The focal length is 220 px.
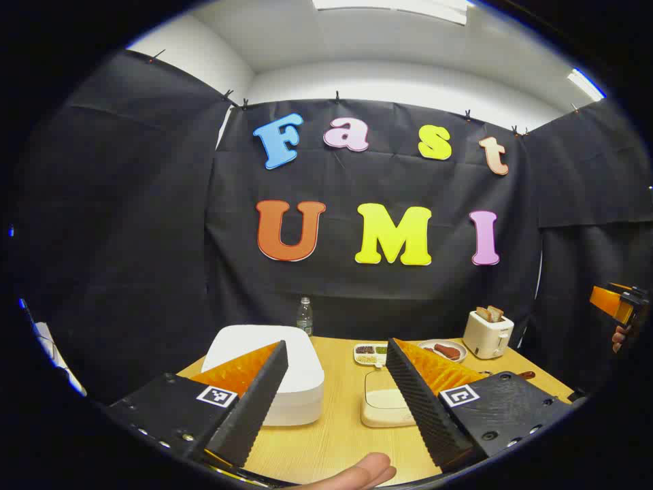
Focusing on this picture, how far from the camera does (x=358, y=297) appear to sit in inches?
35.04

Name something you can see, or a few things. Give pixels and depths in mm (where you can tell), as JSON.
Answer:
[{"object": "worktop", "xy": [332, 442]}, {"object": "closed rice cooker", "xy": [301, 374], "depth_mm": 316}]

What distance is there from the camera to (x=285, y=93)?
1020mm

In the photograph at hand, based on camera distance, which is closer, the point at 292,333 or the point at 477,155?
the point at 292,333

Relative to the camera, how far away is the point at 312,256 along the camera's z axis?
912 mm

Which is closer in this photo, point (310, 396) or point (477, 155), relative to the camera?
point (310, 396)

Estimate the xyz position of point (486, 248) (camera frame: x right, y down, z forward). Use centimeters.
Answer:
(71.3, 1.4, 78.6)

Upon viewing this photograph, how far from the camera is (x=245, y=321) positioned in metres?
0.915

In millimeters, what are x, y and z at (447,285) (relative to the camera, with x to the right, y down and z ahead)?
(526, 202, 831)

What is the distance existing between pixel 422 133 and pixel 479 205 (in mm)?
498

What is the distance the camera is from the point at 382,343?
72.6 cm

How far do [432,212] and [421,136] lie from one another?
459mm

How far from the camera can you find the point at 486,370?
1.357ft

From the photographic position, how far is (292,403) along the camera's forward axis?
27.1 cm

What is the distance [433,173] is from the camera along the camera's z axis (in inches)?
34.99

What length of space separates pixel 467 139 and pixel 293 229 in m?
1.073

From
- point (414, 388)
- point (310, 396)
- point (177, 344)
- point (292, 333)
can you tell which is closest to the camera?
point (414, 388)

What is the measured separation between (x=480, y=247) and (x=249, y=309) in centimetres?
109.7
